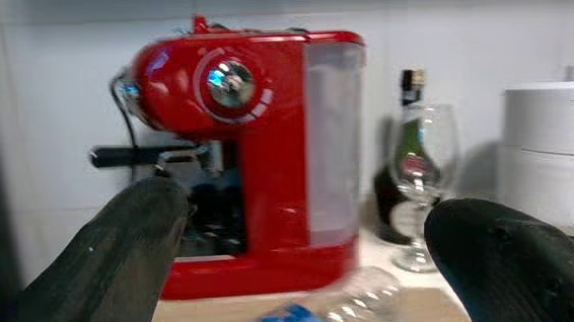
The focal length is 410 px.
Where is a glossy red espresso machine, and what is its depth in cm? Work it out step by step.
Position in the image: (272, 96)
Edges: (241, 30), (241, 294)
Apparent size = 294 - 30 = 264 px
Actual size ~ 26.3 cm
Depth = focal length * actual size / apparent size = 410 * 26.3 / 264 = 40.8 cm
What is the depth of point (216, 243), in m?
0.47
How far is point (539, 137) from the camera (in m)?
0.45
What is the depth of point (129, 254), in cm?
6.8
